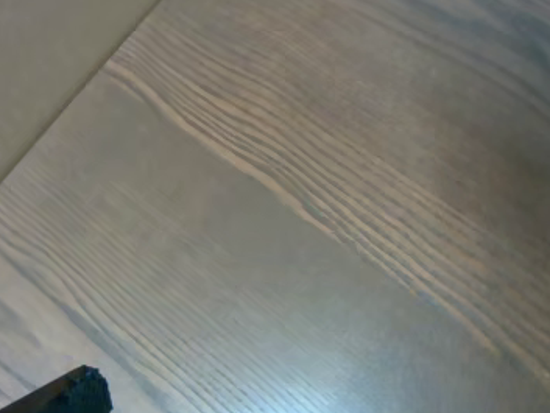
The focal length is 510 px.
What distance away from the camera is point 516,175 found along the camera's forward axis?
41.3 cm

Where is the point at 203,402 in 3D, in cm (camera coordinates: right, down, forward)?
(-5.7, 16.1, 42.2)

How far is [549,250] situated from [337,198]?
7.20 inches

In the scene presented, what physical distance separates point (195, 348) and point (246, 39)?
0.292 meters

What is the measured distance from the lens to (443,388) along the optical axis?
1.259ft

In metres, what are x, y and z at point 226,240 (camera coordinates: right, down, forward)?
(-0.041, 0.030, 0.453)

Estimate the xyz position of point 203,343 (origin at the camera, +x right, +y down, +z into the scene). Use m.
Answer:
(-0.059, 0.115, 0.435)

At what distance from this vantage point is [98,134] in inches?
19.99

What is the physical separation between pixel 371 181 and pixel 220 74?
7.16 inches

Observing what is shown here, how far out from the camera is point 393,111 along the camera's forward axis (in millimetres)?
451

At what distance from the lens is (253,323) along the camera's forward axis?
430 mm

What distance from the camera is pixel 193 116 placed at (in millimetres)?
492

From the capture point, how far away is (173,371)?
1.424 feet

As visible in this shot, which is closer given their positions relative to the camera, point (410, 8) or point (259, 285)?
point (259, 285)

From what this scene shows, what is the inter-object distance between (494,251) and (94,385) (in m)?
0.371

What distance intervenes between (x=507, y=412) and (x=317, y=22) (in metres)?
0.385

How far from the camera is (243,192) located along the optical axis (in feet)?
1.514

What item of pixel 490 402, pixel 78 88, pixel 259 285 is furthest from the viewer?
pixel 78 88

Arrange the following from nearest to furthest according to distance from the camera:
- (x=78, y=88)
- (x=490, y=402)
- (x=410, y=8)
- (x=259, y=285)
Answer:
1. (x=490, y=402)
2. (x=259, y=285)
3. (x=410, y=8)
4. (x=78, y=88)

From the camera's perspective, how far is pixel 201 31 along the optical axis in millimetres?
514

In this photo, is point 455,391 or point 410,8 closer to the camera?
point 455,391

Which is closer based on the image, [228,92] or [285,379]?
[285,379]

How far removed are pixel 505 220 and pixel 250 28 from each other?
0.302m
